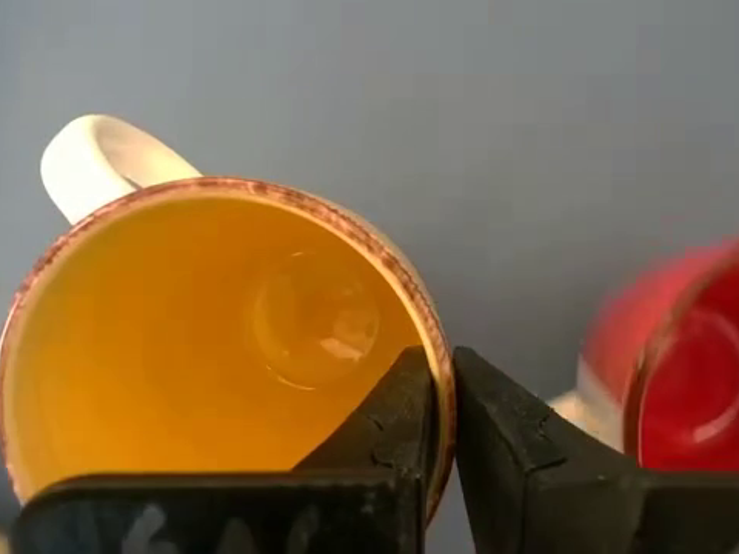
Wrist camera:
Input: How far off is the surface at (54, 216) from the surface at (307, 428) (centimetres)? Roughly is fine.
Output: I'd say 19 centimetres.
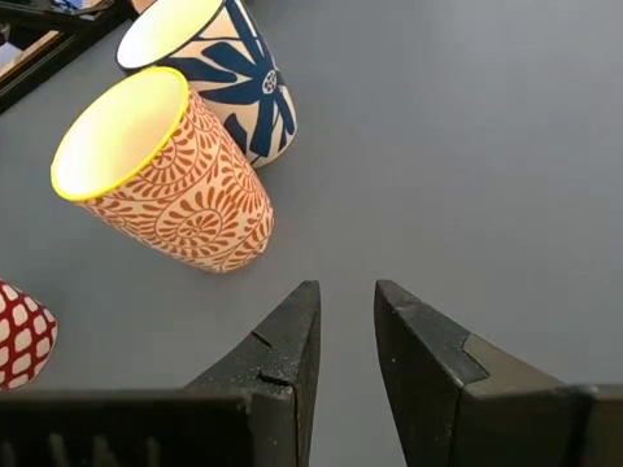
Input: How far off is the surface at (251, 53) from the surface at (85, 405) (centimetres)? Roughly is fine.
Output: I'd say 28 centimetres.
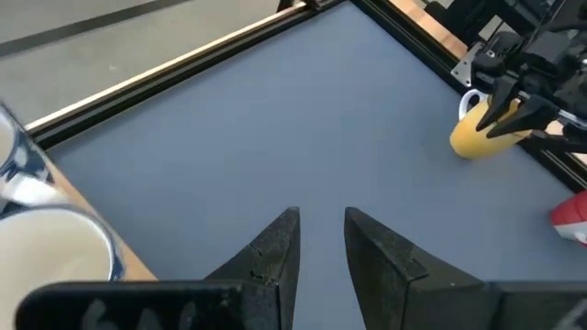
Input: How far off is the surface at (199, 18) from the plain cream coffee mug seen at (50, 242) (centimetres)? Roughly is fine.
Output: I'd say 184 centimetres.
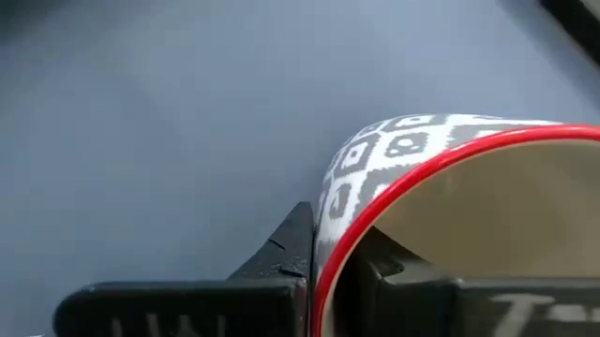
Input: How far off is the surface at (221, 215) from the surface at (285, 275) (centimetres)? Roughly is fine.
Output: I'd say 14 centimetres.
